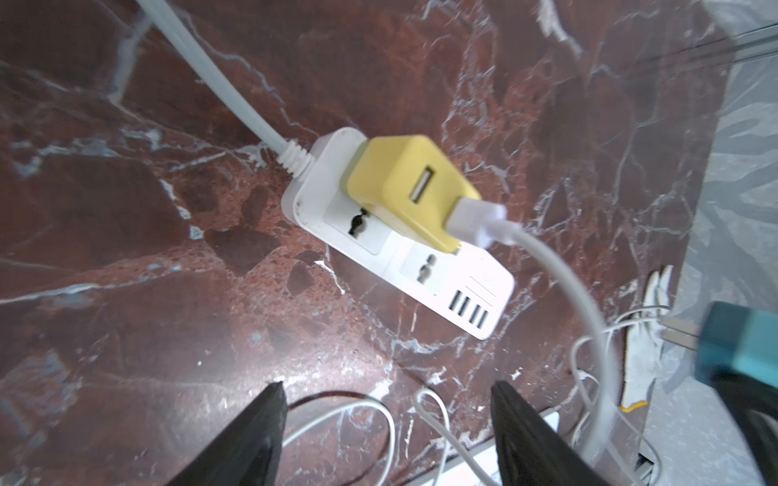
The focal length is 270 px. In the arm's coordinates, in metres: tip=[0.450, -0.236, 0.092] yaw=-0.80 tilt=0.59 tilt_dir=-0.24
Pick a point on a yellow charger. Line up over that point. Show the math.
Yellow charger: at (406, 183)
Spot straight below the gripper: (323, 311)
Gap right in the image ≈ 0.007 m
Gap up in the image ≈ 0.068 m
Image right, in the arm's axes = (cos(yaw), sin(yaw)) = (cos(-0.80), sin(-0.80)) = (0.697, -0.717)
Image up, in the arm's axes = (-sin(yaw), cos(yaw)) = (0.717, 0.697)
Move = gap right × image right + gap up × image up = 0.007 × (0.697, -0.717) + 0.068 × (0.717, 0.697) = (0.054, 0.042) m
New position = tip + move = (0.450, -0.236) + (0.054, 0.042) = (0.504, -0.194) m
Distance to move = √(0.054² + 0.042²) = 0.068 m
Lined up already (within 0.02 m)? 0.068 ≥ 0.02, so no
